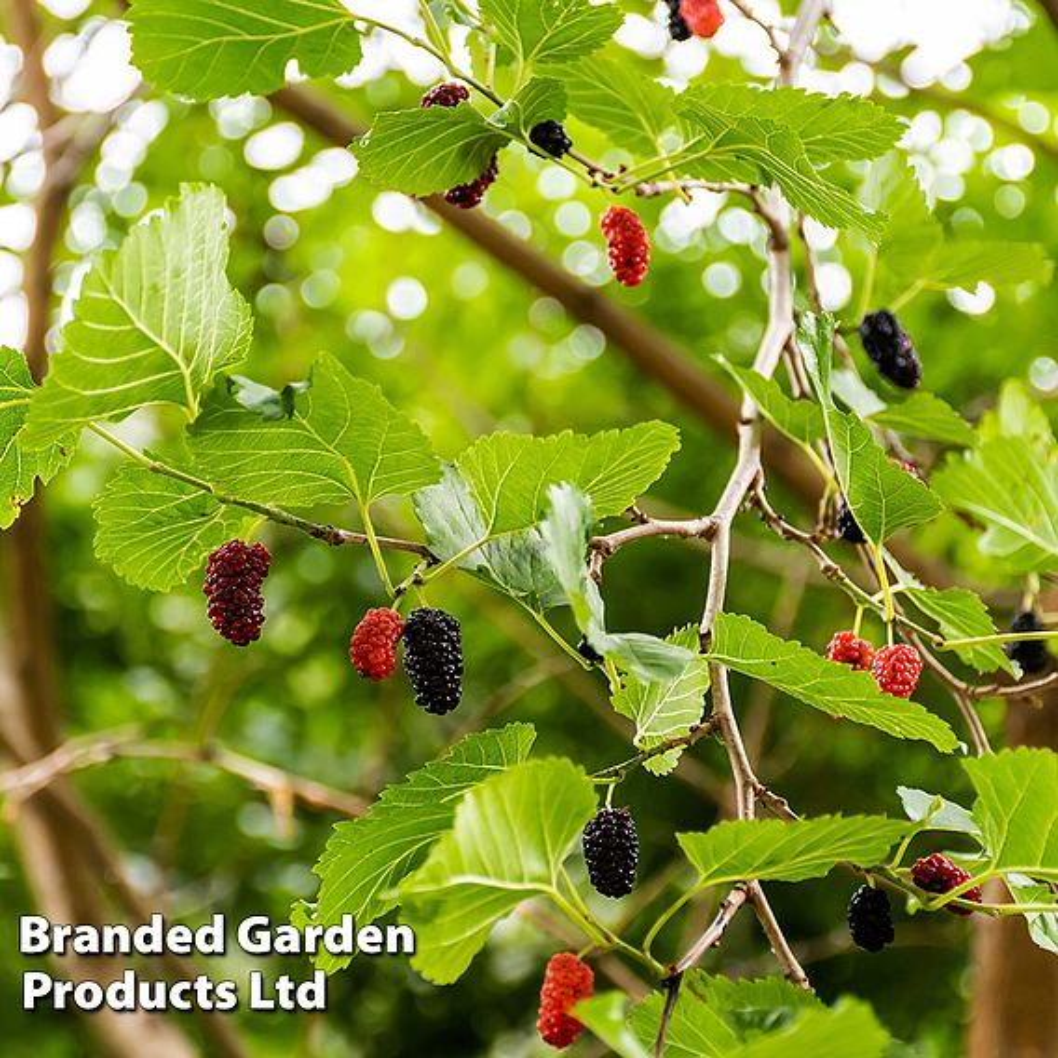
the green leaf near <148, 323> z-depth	53.6 cm
